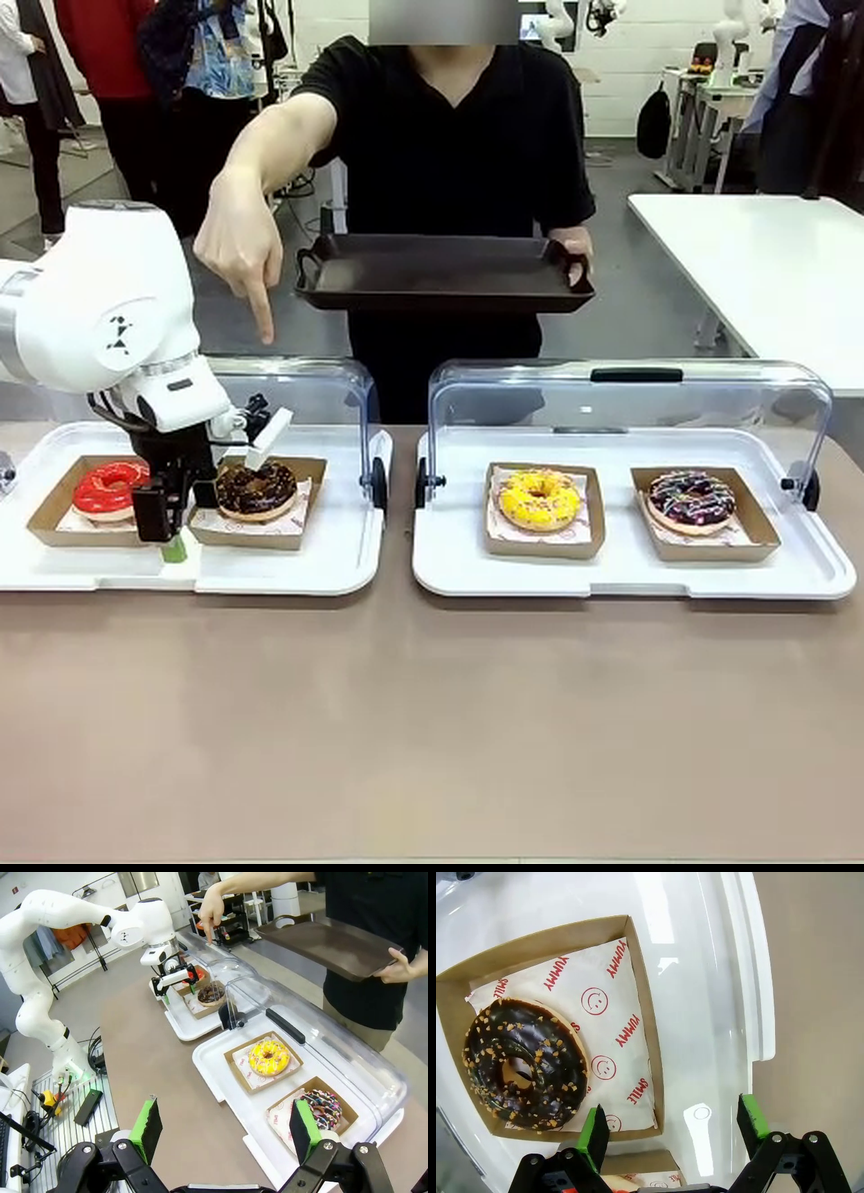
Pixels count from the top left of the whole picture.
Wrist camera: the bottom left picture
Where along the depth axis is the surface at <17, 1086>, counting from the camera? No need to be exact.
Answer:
86 cm
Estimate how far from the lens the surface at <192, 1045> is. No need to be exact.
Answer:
68 cm
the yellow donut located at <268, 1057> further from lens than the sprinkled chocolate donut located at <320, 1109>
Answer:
yes
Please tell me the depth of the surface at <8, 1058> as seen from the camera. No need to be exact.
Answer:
248 cm
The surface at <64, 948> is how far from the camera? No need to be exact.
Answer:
318 cm
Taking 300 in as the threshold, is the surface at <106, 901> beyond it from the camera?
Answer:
no
